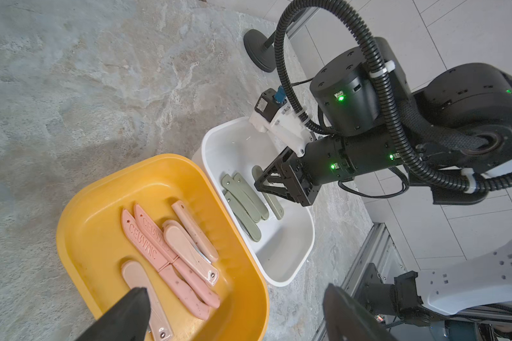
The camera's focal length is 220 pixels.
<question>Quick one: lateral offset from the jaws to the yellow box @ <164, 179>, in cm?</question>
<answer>10.4 centimetres left</answer>
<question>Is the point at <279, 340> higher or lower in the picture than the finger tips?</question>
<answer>lower</answer>
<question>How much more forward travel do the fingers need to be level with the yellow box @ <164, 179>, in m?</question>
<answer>approx. 0.197 metres</answer>
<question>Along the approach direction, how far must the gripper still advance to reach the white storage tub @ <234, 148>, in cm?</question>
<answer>approx. 32.2 centimetres</answer>
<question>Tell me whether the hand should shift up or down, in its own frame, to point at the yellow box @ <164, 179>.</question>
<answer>down</answer>
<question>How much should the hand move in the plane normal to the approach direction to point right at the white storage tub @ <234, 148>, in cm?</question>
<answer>1.0 centimetres left; 6.6 centimetres down</answer>
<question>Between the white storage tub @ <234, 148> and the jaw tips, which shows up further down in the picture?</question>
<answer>the jaw tips</answer>
